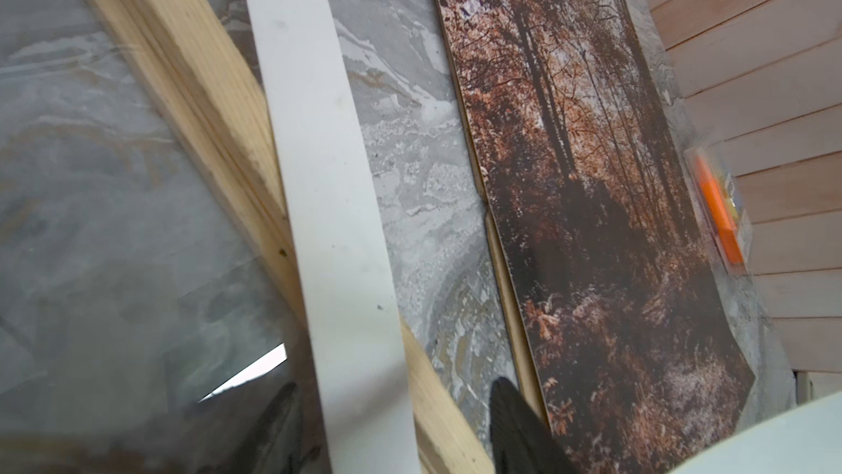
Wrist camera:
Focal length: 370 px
Q: To grab the brown board near column 644, row 375, do I steer left or right?
A: right
Q: depth from camera for the brown board near column 644, row 375
A: 224 millimetres
